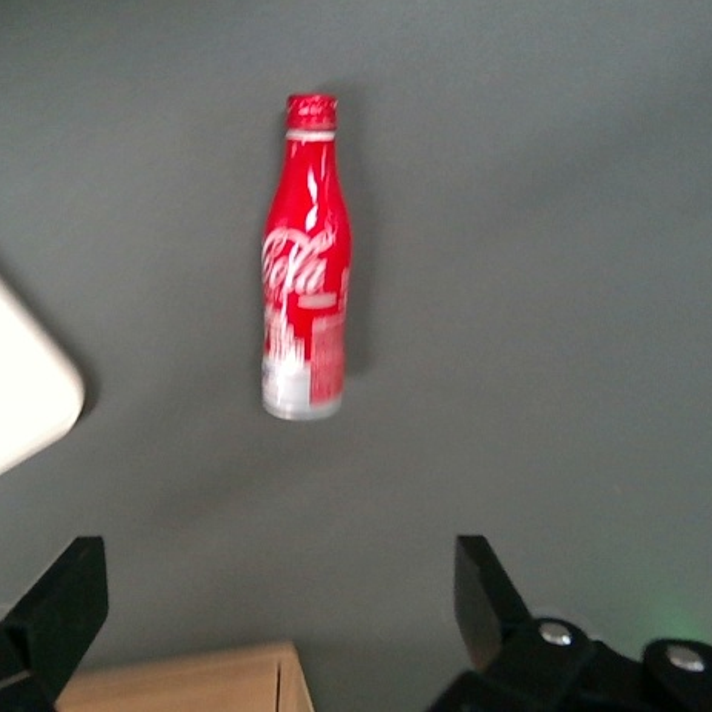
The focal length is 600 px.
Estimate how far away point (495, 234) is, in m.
0.381
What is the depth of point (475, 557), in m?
0.125
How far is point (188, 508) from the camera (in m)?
0.446
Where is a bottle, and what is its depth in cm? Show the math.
Pixel: (306, 254)
Edges: (306, 94), (306, 419)
Size in pixels = 419 - 94 = 325 px
Actual size ≈ 18.9 cm
Depth = focal length · actual size / size in pixels = 600 · 18.9 / 325 = 34.9 cm
